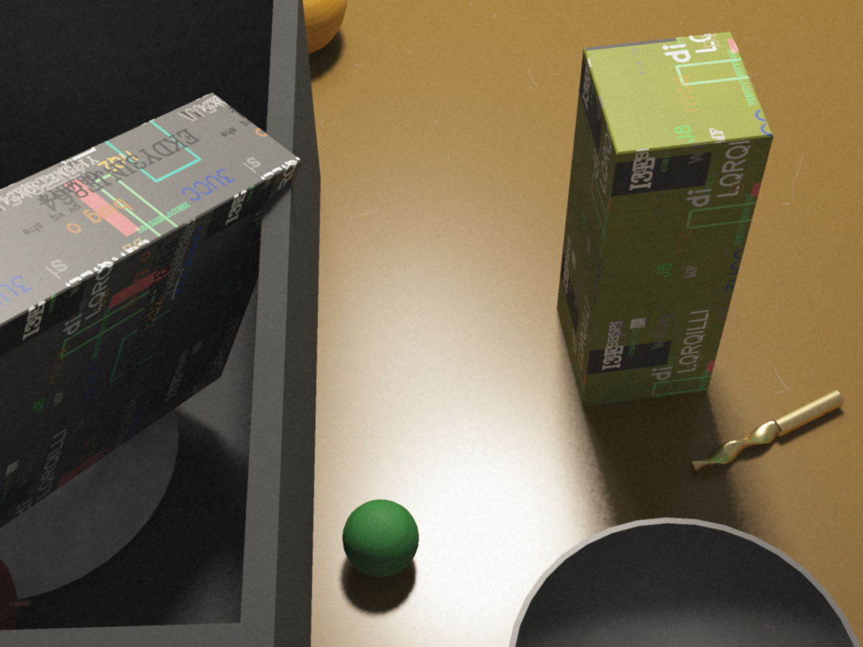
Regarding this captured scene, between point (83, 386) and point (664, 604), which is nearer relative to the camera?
point (83, 386)

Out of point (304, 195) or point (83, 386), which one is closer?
point (83, 386)

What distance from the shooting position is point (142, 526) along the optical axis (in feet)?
2.46

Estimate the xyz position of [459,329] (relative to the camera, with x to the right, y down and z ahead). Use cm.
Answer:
(1.7, 0.4, 84.7)

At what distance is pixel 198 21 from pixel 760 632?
44.1cm

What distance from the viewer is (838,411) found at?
0.81 m

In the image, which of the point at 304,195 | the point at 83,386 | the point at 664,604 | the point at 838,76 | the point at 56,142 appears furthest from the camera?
the point at 838,76

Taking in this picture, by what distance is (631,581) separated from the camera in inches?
28.39

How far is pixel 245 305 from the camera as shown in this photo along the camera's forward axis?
748 mm

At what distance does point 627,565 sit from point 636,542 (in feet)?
0.05

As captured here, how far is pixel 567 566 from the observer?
2.290 feet

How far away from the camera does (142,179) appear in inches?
25.02

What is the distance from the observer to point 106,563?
0.75 metres

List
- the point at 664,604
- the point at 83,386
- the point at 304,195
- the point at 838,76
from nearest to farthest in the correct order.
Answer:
the point at 83,386
the point at 664,604
the point at 304,195
the point at 838,76

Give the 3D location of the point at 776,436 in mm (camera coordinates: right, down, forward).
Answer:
(191, 62, 797)

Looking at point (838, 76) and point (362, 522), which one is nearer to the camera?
point (362, 522)

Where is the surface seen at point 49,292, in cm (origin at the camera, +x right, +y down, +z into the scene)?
(-15.1, -1.2, 56.8)

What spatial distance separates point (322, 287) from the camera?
2.845ft

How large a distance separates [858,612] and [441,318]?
0.936 feet

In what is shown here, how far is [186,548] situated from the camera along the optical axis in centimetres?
75.8

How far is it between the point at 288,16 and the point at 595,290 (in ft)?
0.71

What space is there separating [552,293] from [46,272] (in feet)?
1.20

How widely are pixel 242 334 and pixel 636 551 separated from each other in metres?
0.27
